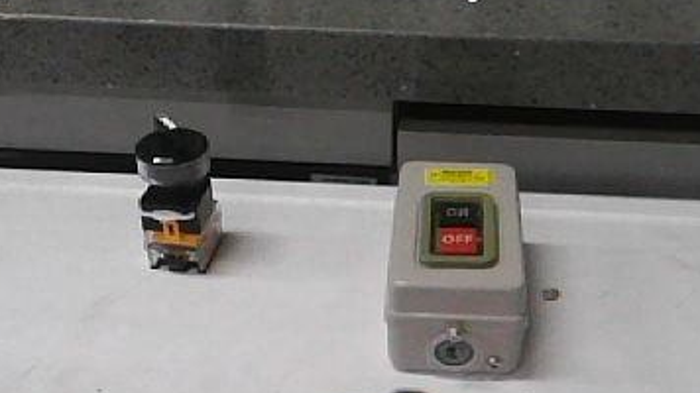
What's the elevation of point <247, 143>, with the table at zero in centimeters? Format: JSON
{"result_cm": 1.7}
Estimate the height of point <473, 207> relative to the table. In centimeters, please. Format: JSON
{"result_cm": 5.3}
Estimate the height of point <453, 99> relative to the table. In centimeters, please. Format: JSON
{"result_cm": 5.9}
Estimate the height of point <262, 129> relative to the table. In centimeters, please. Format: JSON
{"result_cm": 2.7}
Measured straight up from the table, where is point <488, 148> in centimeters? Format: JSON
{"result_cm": 2.2}
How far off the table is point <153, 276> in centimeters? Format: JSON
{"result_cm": 0.0}
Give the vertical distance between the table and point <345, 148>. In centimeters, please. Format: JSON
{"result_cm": 1.6}
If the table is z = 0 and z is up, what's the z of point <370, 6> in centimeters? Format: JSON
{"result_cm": 9.5}
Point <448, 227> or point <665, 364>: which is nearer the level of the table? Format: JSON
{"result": "point <665, 364>"}
